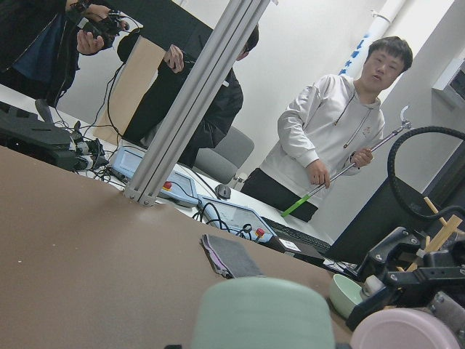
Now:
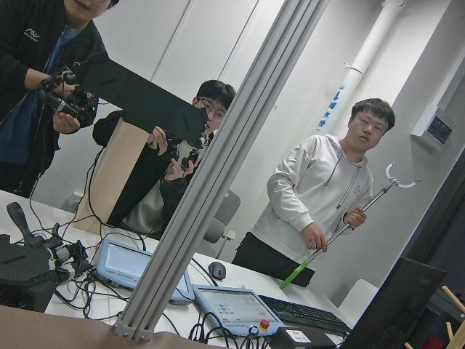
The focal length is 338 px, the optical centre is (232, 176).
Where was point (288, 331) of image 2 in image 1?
[280, 240]
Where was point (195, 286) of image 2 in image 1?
[200, 196]
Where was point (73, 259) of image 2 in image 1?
[91, 153]
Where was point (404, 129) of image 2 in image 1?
[426, 83]
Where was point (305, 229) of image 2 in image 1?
[310, 165]
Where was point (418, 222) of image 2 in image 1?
[430, 180]
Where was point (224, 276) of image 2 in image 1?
[228, 196]
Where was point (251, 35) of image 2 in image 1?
out of view
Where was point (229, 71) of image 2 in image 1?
hidden
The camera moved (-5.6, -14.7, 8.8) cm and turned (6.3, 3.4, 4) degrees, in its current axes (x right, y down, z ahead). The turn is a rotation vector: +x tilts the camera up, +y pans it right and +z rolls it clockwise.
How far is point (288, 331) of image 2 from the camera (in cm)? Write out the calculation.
Same point in image 1: (280, 240)
Lens distortion: small
With the camera's turn undone = (280, 240) rotated by (-6.3, -3.4, -4) degrees = (266, 276)
Disparity in y = 276 - 331 = -55 px
Pixels from centre = 276 - 176 = 100 px
Depth = (focal length * move down - pixels from centre * move ahead) / disparity = (338 * (-14.7) - 100 * 8.8) / (-55) = (-4968.6 - 880) / (-55) = -5848.6 / (-55) = 106.3 cm
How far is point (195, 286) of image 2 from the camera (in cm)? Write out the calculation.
Same point in image 1: (200, 196)
Lens distortion: small
With the camera's turn undone = (200, 196) rotated by (-6.3, -3.4, -4) degrees = (182, 237)
Disparity in y = 237 - 286 = -49 px
Pixels from centre = 237 - 176 = 61 px
Depth = (focal length * move down - pixels from centre * move ahead) / disparity = (338 * (-14.7) - 61 * 8.8) / (-49) = (-4968.6 - 536.8) / (-49) = -5505.4 / (-49) = 112.4 cm
